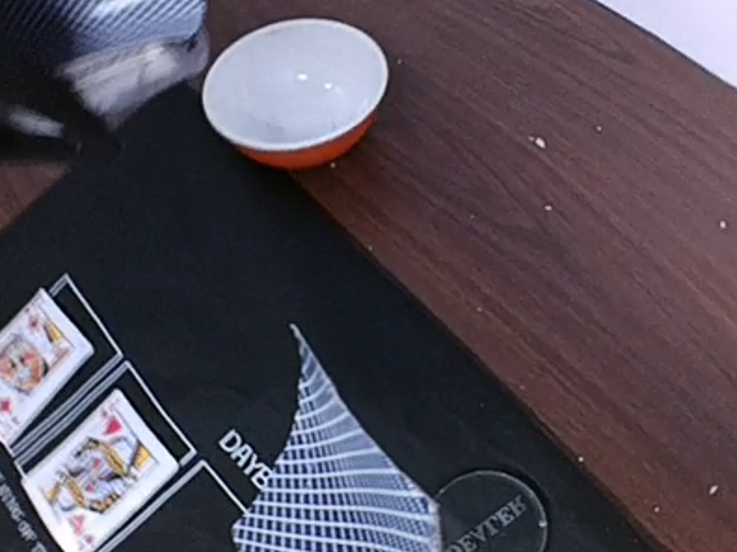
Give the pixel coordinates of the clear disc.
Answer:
[492,526]

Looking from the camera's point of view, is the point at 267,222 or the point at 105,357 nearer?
the point at 105,357

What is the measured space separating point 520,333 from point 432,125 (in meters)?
0.163

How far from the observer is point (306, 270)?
0.373 metres

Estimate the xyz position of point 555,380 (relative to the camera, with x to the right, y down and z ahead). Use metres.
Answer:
(0.103, 0.058, 0.336)

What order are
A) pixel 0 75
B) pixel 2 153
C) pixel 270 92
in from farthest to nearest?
1. pixel 270 92
2. pixel 2 153
3. pixel 0 75

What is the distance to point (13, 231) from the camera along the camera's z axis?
400 mm

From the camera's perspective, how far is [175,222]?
0.390 meters

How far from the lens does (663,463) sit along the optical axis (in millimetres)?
308

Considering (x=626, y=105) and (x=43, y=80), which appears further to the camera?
(x=626, y=105)

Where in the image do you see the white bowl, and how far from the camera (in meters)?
(296, 90), 0.427 meters

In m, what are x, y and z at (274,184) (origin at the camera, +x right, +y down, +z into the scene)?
(-0.060, -0.058, 0.401)

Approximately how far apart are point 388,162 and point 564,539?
10.15 inches

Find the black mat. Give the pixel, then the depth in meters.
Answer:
(237,294), 0.366 meters

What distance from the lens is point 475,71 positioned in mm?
453

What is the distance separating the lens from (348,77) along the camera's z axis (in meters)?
0.411

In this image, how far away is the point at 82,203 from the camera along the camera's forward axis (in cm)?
40.3

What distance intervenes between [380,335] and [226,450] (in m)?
0.106

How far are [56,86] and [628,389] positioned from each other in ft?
1.027

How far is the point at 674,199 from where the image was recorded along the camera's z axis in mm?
389
